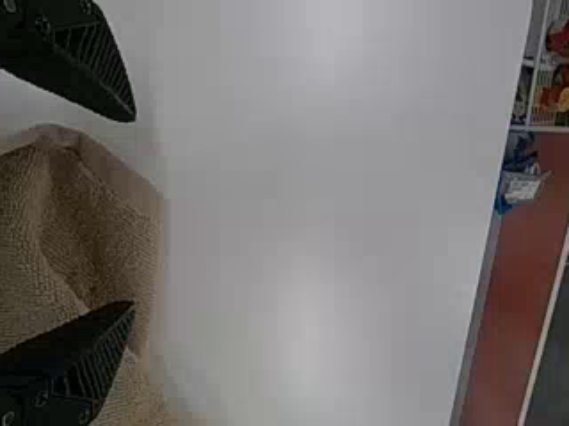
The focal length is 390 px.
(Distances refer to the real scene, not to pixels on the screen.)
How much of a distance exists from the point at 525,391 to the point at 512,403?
142 millimetres

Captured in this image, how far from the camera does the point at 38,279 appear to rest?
7.55 inches

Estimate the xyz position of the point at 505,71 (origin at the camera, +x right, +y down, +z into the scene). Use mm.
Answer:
(222, -142, 383)

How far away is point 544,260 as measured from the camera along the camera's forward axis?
8.056 ft

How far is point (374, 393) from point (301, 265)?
0.639 feet

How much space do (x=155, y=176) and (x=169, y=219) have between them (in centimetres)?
2.9

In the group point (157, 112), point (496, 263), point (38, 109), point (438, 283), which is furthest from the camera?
point (496, 263)

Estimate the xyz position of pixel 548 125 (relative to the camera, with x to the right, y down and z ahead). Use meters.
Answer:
(0.835, -0.278, 1.205)

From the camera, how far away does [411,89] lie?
12.75 inches

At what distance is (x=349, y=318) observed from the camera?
355 millimetres

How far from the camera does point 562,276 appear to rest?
8.667 feet

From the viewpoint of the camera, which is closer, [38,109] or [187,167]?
[38,109]

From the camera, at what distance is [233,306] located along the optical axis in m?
0.286

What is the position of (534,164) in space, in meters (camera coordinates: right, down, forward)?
(1.201, -0.235, 1.837)

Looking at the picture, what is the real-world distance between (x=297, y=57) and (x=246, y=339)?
21.3 centimetres

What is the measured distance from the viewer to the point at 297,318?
1.058 feet

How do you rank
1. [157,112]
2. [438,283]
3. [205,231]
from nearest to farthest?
1. [157,112]
2. [205,231]
3. [438,283]

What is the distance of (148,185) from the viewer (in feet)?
0.745

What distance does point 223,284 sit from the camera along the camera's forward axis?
10.89 inches

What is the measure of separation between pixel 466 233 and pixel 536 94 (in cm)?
112.7

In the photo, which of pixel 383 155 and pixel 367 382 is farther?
pixel 367 382

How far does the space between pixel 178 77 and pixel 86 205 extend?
3.54 inches

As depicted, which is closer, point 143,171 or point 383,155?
point 143,171
